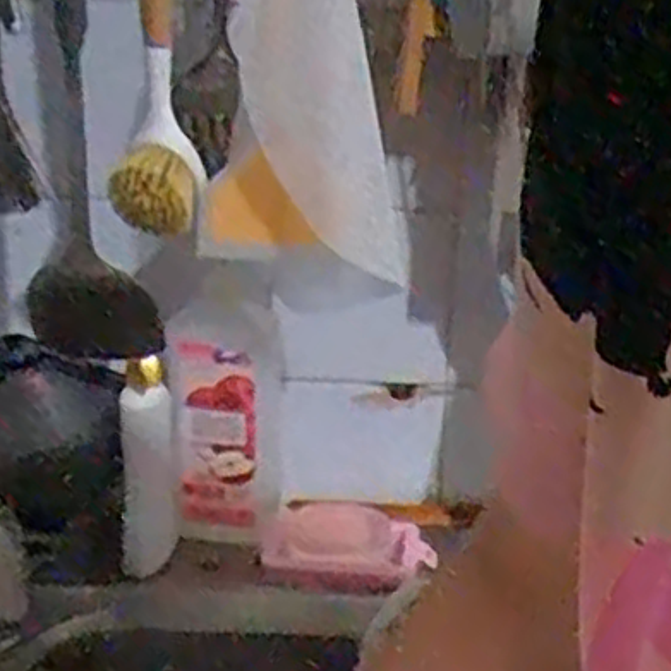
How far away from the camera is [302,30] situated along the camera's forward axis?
0.715 m

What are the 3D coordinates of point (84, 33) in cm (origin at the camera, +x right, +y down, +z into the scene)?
(-16.9, -20.3, 74.6)

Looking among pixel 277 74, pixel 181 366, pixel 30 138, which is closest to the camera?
pixel 277 74

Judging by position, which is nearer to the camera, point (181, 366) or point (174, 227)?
point (174, 227)

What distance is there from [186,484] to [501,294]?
30.4 cm

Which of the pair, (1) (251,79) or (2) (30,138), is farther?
(2) (30,138)

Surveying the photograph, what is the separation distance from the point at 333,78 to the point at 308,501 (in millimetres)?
391

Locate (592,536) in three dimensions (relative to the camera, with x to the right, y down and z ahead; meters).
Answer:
(0.067, 0.052, 0.281)

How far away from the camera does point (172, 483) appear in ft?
2.944

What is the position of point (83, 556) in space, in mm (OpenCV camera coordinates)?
(-196, 172, 843)

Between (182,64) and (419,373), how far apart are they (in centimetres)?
34.0

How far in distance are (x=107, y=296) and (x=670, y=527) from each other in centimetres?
65.7

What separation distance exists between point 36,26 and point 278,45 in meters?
0.189

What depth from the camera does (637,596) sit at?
26.3 cm

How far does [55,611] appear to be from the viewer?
816mm

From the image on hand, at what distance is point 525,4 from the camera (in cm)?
75.2

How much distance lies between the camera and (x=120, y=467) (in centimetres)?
86.9

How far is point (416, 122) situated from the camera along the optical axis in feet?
2.568

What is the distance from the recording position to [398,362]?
0.930 meters

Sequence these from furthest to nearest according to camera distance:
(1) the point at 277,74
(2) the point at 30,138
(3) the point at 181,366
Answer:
(3) the point at 181,366
(2) the point at 30,138
(1) the point at 277,74

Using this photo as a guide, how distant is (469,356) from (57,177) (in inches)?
14.20

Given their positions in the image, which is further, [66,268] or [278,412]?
[278,412]

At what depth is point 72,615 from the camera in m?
0.826
